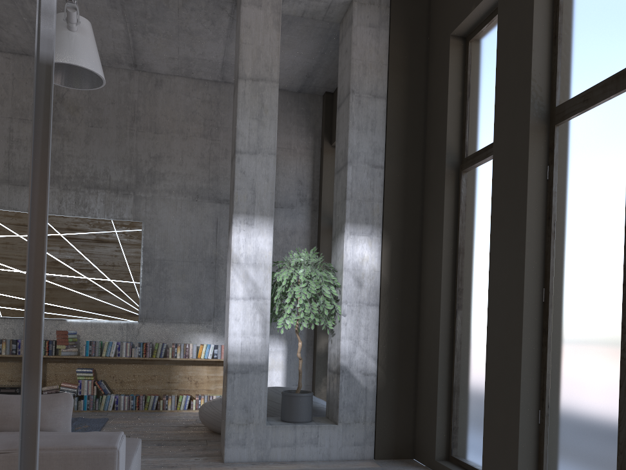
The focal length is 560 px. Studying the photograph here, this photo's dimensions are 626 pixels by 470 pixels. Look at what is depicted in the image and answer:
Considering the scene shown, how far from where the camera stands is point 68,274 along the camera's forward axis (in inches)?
328

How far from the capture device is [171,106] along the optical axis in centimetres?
910

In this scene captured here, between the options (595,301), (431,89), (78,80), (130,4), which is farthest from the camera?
(130,4)

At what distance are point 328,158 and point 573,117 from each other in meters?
5.48

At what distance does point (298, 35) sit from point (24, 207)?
4588 millimetres

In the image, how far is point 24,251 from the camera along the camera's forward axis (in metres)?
8.20

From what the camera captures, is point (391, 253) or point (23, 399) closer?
point (23, 399)

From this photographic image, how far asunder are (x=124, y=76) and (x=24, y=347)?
7.79 meters

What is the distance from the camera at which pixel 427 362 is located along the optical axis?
5621mm

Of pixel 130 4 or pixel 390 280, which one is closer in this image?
pixel 390 280

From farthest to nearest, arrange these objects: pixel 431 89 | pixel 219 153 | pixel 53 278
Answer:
pixel 219 153 > pixel 53 278 > pixel 431 89

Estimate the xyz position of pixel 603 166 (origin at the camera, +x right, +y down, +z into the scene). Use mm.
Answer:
(1912, -441, 3805)

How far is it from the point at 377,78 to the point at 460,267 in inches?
85.6

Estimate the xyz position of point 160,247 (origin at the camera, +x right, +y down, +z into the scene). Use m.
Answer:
(-2.34, 0.21, 8.74)

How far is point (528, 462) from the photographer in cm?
398

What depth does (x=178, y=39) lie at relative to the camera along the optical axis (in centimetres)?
806

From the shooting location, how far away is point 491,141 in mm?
5256

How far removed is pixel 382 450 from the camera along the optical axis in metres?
5.63

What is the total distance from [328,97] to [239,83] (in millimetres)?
3876

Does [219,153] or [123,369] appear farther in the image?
[219,153]

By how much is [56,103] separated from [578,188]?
7.49 metres

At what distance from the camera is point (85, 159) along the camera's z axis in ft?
28.5

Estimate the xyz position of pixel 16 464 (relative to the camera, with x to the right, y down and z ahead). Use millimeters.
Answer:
(-1353, 1037, 2459)
